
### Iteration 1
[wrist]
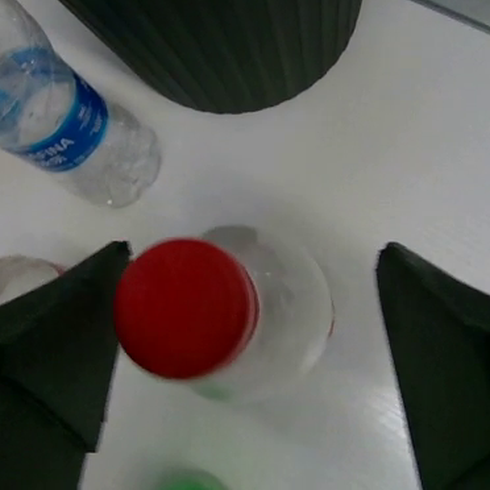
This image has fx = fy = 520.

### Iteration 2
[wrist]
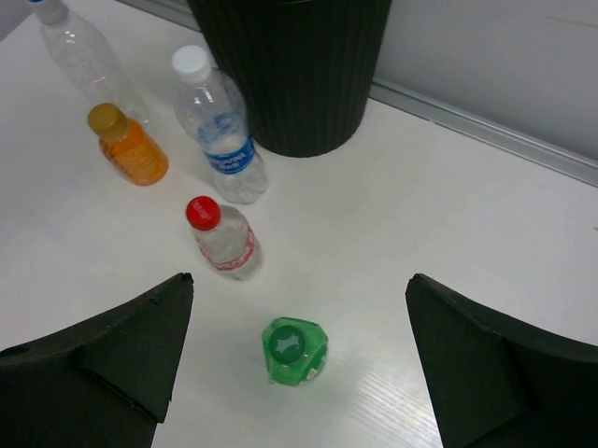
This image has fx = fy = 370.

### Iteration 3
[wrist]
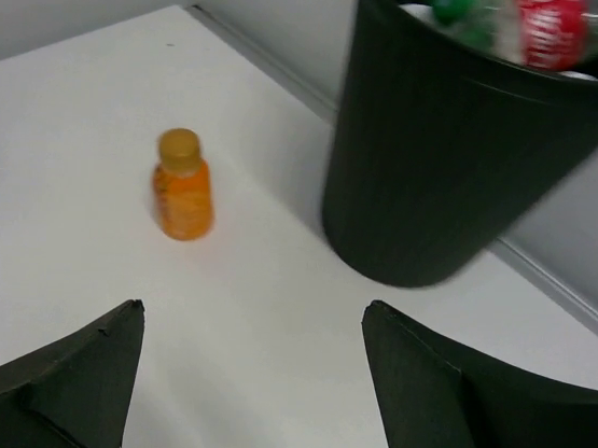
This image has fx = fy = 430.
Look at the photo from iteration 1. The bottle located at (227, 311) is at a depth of eleven centimetres.
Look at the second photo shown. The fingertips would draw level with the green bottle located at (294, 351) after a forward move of three centimetres.
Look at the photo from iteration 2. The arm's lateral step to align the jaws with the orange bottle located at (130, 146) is twenty-one centimetres to the left.
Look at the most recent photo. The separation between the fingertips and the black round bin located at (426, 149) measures twenty-one centimetres.
